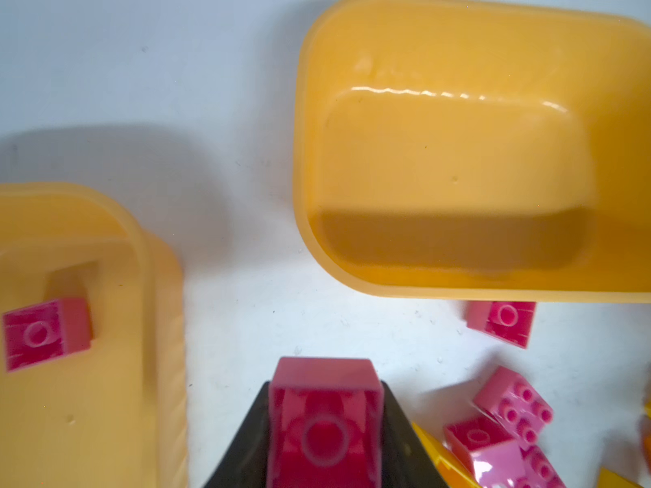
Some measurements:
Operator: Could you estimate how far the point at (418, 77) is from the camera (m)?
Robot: 0.207 m
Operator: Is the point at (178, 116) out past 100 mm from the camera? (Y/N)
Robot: Y
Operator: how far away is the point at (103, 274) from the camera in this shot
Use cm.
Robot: 18.4 cm
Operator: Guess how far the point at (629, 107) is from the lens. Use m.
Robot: 0.194 m
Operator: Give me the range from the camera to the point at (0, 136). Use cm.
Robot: 19.4 cm
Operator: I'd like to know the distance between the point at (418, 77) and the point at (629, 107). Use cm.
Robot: 14.8 cm
